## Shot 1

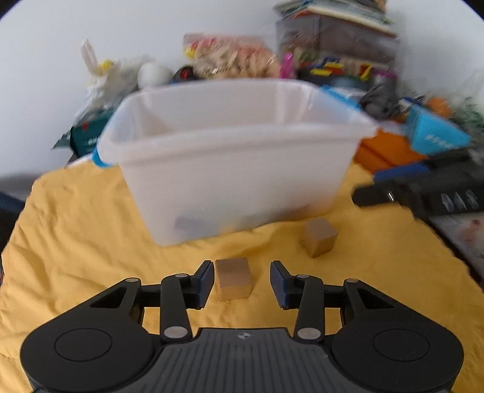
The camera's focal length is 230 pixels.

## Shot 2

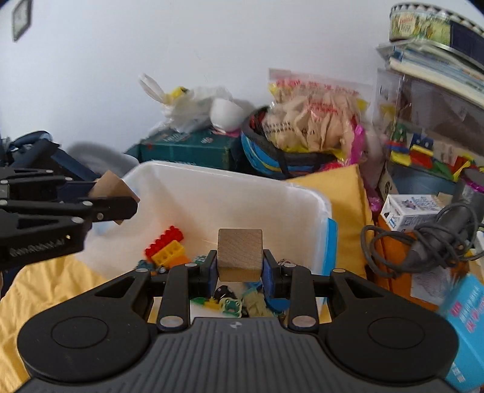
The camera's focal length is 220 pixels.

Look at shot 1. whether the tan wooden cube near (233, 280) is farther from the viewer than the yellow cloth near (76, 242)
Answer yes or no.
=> no
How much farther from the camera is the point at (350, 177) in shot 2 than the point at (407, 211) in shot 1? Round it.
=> 7 centimeters
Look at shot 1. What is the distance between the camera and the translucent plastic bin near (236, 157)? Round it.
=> roughly 18 centimeters
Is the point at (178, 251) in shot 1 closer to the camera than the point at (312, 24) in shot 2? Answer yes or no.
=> yes
